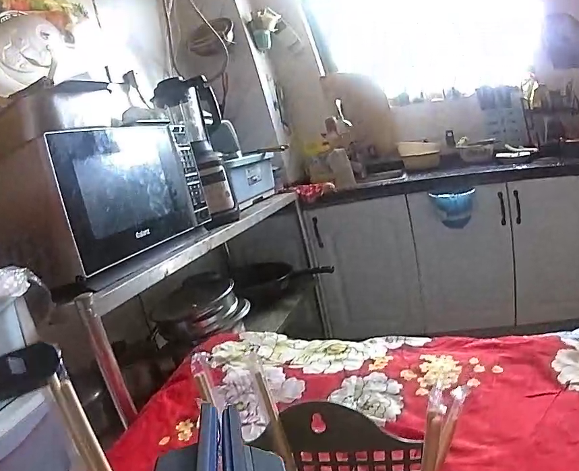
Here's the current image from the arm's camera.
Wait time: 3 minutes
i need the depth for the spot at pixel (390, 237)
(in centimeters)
about 160.6 centimeters
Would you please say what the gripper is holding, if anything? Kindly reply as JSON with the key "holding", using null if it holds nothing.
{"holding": null}
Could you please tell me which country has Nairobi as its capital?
Kenya
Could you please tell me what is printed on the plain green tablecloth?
The tablecloth is actually red with a floral pattern, not plain green.
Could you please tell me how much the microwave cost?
Sorry, the photo can't show that.
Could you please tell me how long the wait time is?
3 minutes
